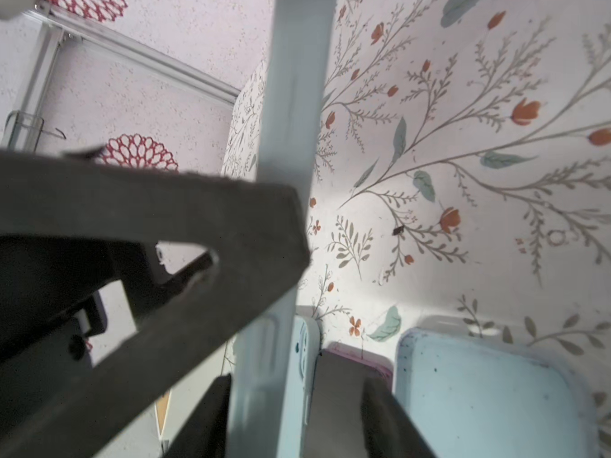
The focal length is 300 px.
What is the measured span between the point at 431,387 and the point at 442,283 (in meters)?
0.05

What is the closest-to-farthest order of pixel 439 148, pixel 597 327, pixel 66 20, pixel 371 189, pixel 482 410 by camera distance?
pixel 597 327
pixel 482 410
pixel 439 148
pixel 371 189
pixel 66 20

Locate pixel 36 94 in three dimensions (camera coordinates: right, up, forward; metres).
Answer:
(-0.511, 0.239, 0.558)

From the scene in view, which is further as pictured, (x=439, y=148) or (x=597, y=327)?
(x=439, y=148)

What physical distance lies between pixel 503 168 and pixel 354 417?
0.480ft

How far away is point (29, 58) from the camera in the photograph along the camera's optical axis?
568 millimetres

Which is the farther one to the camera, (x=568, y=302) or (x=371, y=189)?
(x=371, y=189)

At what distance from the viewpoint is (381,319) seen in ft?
0.60

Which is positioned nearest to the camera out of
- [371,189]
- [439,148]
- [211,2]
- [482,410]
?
[482,410]

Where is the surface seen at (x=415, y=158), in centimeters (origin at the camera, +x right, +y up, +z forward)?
(6.6, 4.0, 18.4)

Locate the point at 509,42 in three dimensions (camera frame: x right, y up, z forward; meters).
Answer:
(0.098, 0.084, 0.147)

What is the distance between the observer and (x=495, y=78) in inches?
5.89

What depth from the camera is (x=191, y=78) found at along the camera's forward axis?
0.71m

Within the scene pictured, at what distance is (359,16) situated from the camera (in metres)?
0.28

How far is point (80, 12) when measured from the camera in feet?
1.92

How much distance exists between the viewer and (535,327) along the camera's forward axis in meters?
0.12

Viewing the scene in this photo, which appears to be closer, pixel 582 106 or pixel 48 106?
pixel 582 106

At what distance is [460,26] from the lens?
0.572 ft

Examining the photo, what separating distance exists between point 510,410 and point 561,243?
2.41 inches

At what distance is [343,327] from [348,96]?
182 millimetres

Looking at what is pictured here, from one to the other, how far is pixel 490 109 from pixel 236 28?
562 mm

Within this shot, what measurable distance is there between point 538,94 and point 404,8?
13.7 centimetres

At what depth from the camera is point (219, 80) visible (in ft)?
2.37
